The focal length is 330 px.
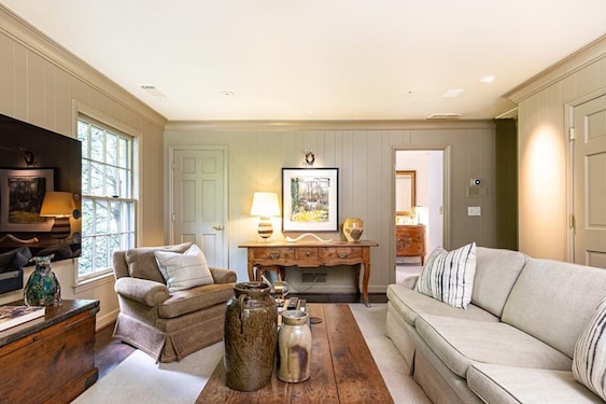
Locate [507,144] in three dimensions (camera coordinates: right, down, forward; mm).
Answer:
(2841, -790, 4613)

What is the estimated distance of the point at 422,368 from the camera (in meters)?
2.06

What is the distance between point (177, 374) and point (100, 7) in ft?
8.01

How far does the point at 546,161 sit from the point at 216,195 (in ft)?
12.7

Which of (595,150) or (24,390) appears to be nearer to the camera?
(24,390)

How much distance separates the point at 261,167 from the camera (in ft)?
15.2

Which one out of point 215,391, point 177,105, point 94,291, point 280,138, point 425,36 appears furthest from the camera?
point 280,138

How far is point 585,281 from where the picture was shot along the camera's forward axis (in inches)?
65.7

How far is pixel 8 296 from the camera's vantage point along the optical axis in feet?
7.04

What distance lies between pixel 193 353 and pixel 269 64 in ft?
8.08

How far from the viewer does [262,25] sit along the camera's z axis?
225 cm

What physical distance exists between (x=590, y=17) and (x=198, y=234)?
4489mm

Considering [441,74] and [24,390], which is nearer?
[24,390]

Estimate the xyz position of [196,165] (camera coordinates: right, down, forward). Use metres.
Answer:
(-1.52, -0.52, 4.68)

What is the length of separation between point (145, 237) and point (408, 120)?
3819 millimetres

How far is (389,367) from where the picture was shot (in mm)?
2363

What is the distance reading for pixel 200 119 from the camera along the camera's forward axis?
15.0ft

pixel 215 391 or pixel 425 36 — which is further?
pixel 425 36

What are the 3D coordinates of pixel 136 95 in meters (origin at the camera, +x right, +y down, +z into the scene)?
(-1.85, -1.18, 3.64)

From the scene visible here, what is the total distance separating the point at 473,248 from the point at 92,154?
3528 mm

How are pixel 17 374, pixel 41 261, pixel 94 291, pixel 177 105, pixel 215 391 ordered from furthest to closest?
pixel 177 105 → pixel 94 291 → pixel 41 261 → pixel 17 374 → pixel 215 391

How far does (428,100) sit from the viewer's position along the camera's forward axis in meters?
3.80

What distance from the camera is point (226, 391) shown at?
1278 millimetres
